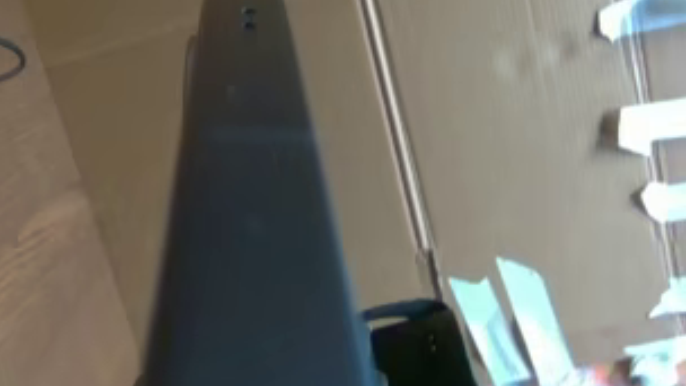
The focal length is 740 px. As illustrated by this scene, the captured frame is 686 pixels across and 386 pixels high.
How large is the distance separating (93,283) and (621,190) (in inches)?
27.61

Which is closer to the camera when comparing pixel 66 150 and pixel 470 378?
pixel 470 378

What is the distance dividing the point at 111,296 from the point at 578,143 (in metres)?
0.654

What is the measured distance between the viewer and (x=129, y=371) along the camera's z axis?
991 mm

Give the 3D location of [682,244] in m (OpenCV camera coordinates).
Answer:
(0.436, 0.066, 1.067)

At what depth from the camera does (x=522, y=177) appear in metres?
1.026

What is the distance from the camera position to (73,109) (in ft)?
3.145

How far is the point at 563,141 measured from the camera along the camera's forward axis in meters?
1.014

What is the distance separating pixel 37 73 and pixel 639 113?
77.4 cm

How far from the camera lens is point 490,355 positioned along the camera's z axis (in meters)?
1.100

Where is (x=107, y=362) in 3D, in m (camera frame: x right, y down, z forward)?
(-0.303, 0.219, 0.919)

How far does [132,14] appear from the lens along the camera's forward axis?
0.929 meters

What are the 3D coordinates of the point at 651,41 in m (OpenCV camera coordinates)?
(0.373, -0.189, 0.982)

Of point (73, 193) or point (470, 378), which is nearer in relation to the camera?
point (470, 378)

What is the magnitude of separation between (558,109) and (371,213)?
0.272 metres

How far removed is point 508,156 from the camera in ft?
3.335

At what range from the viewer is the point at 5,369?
65.7cm

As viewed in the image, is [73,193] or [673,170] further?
[673,170]

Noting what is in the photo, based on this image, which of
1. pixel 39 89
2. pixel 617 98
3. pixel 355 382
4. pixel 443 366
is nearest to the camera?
pixel 355 382

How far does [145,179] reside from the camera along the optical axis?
0.993 metres

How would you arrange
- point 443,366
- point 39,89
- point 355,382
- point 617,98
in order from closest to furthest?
point 355,382 < point 443,366 < point 39,89 < point 617,98

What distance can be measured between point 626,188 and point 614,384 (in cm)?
28.7

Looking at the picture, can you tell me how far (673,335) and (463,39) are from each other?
0.503 m
